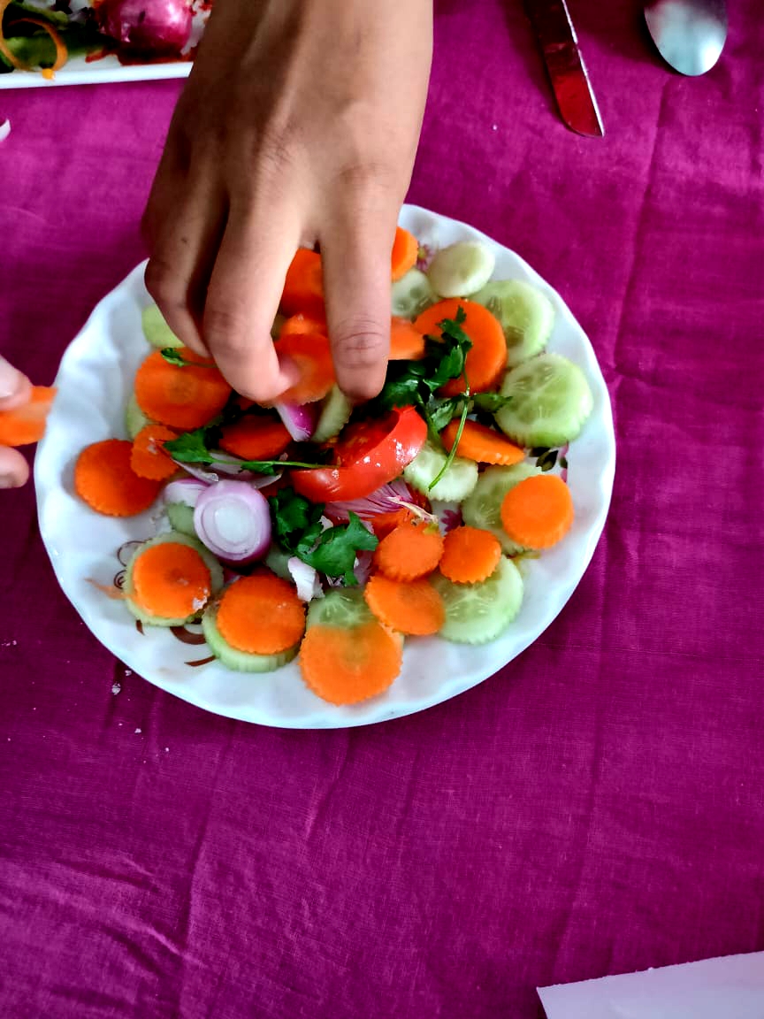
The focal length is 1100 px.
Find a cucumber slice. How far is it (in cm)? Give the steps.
Location: (545, 402)
Opposite edges: (511, 438), (577, 366)
Span in the image = √((577 - 511)² + (438 - 366)²) = 98 px
Real span ≈ 4.4 cm
Distance = focal length · real span / span in the image = 1100 · 4.4 / 98 = 49.4 cm
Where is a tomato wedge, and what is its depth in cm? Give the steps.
Location: (364, 458)
Opposite edges: (305, 496), (423, 421)
Span in the image = √((423 - 305)² + (496 - 421)²) = 140 px
Real span ≈ 5.9 cm
Distance = focal length · real span / span in the image = 1100 · 5.9 / 140 = 46.4 cm
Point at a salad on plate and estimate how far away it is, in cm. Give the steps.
Location: (350, 480)
Opposite edges: (102, 594), (583, 374)
Span in the image = √((583 - 102)² + (594 - 374)²) = 529 px
Real span ≈ 23.2 cm
Distance = focal length · real span / span in the image = 1100 · 23.2 / 529 = 48.2 cm
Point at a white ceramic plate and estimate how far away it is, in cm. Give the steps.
Location: (283, 691)
Opposite edges: (39, 511), (593, 544)
Span in the image = √((593 - 39)² + (544 - 511)²) = 555 px
Real span ≈ 24.6 cm
Distance = focal length · real span / span in the image = 1100 · 24.6 / 555 = 48.8 cm
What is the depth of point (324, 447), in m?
0.483
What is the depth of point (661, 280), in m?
0.568
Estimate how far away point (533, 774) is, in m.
0.485
